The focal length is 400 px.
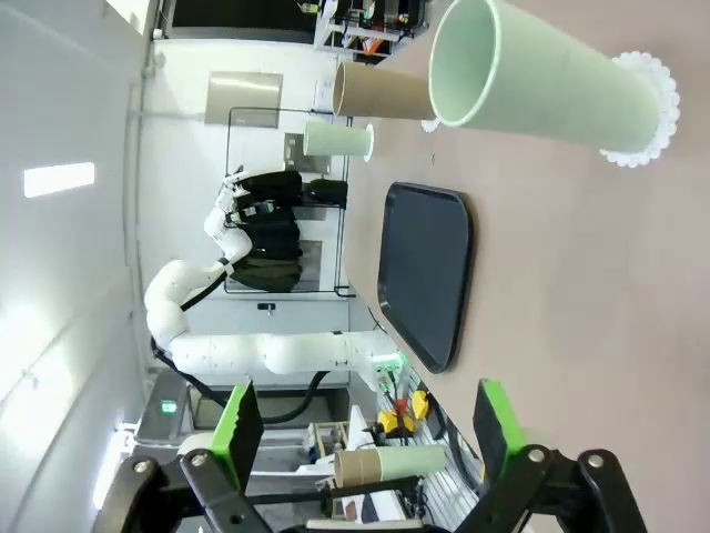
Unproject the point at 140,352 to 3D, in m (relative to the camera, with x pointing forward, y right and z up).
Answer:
(4.294, -2.605, -0.868)

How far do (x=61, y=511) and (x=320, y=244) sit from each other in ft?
12.149

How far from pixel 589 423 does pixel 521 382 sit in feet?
0.346

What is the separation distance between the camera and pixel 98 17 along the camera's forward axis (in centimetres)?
219.3

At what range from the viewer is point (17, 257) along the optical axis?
1.741 meters

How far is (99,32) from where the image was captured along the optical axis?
231.0cm

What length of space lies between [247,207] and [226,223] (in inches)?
3.39

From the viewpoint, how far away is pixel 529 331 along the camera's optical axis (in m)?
0.388

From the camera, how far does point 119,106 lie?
10.333ft

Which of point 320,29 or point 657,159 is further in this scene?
point 320,29

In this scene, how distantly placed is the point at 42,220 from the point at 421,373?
262.6 cm

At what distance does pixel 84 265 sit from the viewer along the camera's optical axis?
9.121 ft

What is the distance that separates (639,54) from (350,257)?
975mm

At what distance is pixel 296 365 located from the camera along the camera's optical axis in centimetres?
104.0

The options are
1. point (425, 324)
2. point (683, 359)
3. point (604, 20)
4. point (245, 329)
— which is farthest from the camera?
point (245, 329)

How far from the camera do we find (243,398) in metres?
0.133

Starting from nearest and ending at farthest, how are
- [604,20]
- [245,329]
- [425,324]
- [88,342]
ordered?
[604,20] → [425,324] → [88,342] → [245,329]

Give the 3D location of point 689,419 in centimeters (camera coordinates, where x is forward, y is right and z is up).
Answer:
(19.6, 22.8, -9.5)

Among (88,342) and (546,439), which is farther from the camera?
(88,342)

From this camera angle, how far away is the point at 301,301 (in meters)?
4.584

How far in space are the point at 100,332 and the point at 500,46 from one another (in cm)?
376.4

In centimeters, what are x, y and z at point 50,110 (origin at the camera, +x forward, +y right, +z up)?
(191.2, -201.4, 111.2)

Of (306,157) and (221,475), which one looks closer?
(221,475)
